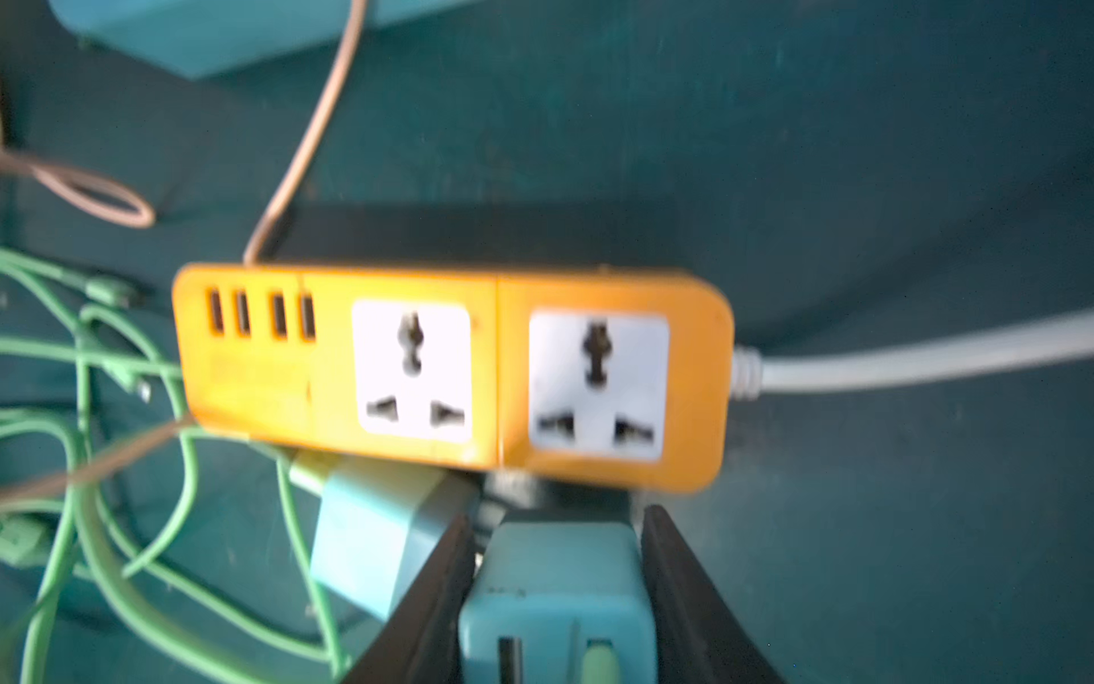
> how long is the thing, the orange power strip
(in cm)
16.0cm
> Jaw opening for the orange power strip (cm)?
5.1cm
